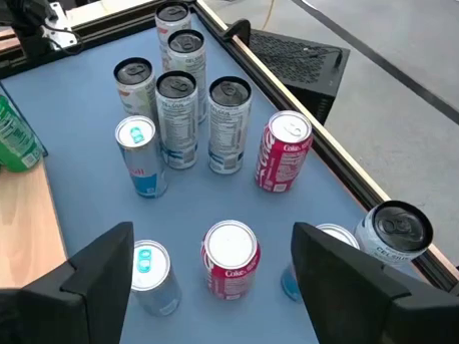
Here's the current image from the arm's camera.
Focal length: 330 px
Operator: Project the fingertip-to-canned beverage at (137, 138) vector onto the approach axis: how long is it? Answer in a sentence.
Robot: In the pointing direction, the distance still to close between the jaws and the canned beverage at (137, 138) is 12.1 inches.
Operator: how far is the hand from the red can at (287, 138) at the finger tips
Answer in a sentence.
Robot: The straight-line distance between the gripper tips and the red can at (287, 138) is 13.0 inches.
Operator: Give the lateral move that would center the gripper on the canned beverage at (137, 138). Answer in a sentence.
Robot: The arm's lateral step to align the jaws with the canned beverage at (137, 138) is 2.9 inches left.
